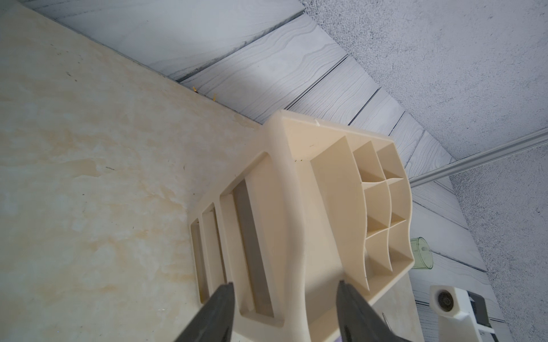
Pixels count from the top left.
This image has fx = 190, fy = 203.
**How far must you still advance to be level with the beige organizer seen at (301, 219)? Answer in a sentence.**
The fingertips would come level with the beige organizer seen at (301, 219) after a forward move of 34mm.

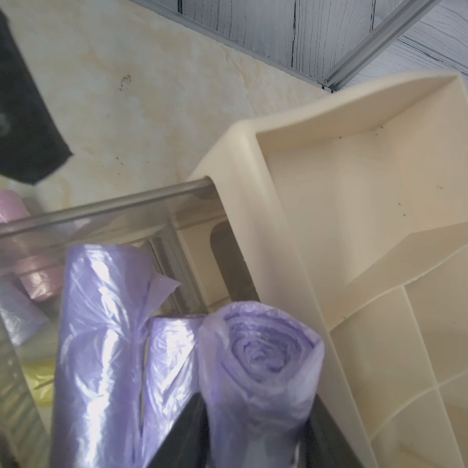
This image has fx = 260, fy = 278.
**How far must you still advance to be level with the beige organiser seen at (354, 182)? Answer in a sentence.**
The fingertips would come level with the beige organiser seen at (354, 182) after a forward move of 100mm.

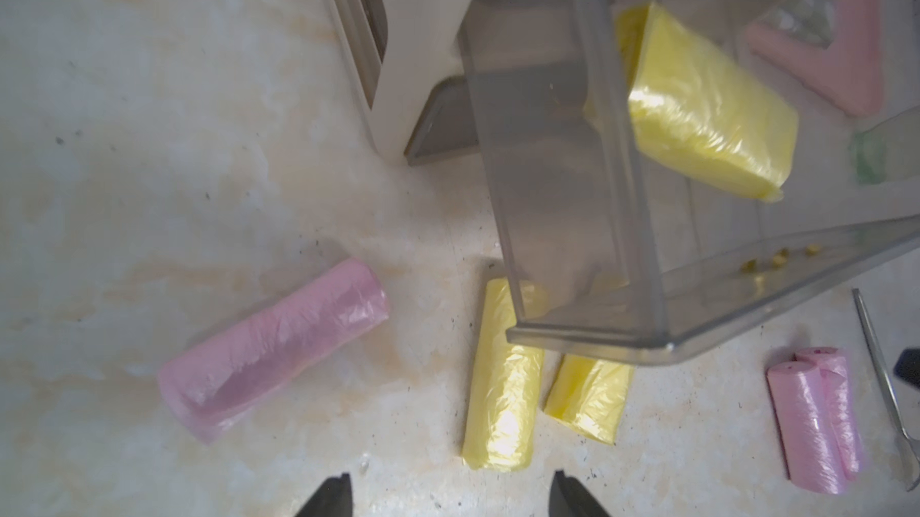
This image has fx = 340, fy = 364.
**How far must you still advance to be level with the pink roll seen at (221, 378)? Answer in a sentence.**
The fingertips would come level with the pink roll seen at (221, 378) after a forward move of 50mm.

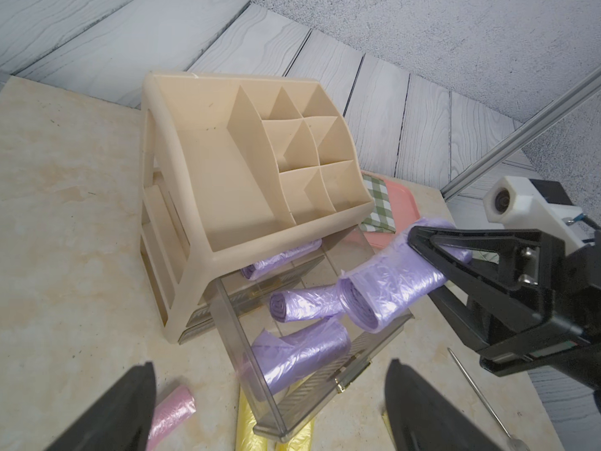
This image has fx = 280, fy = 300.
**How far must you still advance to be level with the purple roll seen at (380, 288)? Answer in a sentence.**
The fingertips would come level with the purple roll seen at (380, 288) after a forward move of 94mm.

